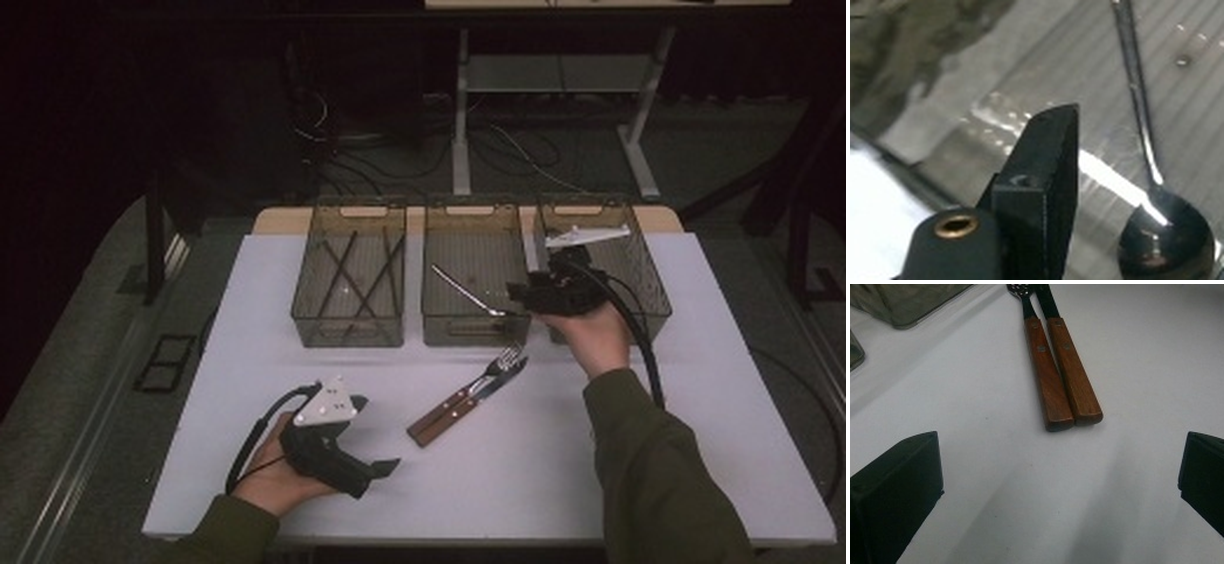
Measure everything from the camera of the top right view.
Check the photo: how much farther is the point at [997, 46] than the point at [858, 245]?
[1] 3.8 centimeters [2] 6.5 centimeters [3] 2.2 centimeters
1
Check the photo: how much farther is the point at [1063, 19] than the point at [1152, 83]?
[1] 7.6 centimeters [2] 3.7 centimeters
2
Camera-to-point at [1067, 96] range?
[1] 106.7 centimeters [2] 51.2 centimeters [3] 24.6 centimeters [4] 222.5 centimeters
3
Checking: how far is the point at [1206, 108] from my camera right now?
[1] 5.4 centimeters [2] 11.0 centimeters [3] 22.3 centimeters
3
Depth of the point at [978, 135] from the viewer?
[1] 13.4 centimeters [2] 24.7 centimeters
2
Estimate how far the point at [1152, 83] lies from the point at [858, 245] in the physical scene.
[1] 15.2 centimeters [2] 31.7 centimeters
1
Could you work out the distance between the point at [1067, 96] and the point at [1206, 108]?
[1] 3.3 centimeters [2] 6.8 centimeters
2
